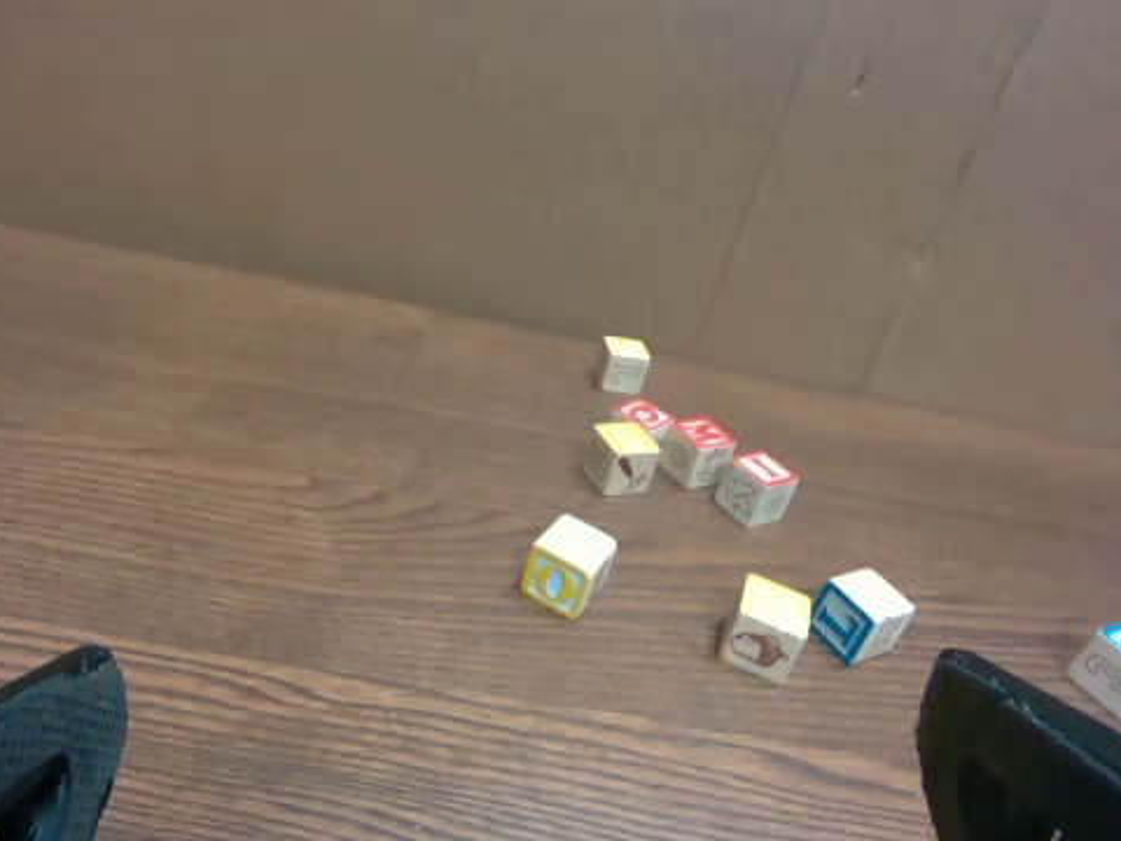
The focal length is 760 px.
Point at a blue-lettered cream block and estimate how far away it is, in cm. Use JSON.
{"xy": [865, 610], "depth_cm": 34.1}
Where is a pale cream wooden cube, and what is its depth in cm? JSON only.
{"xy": [767, 631], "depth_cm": 32.4}
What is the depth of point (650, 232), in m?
0.578
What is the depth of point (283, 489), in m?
0.381
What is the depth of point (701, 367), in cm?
62.1
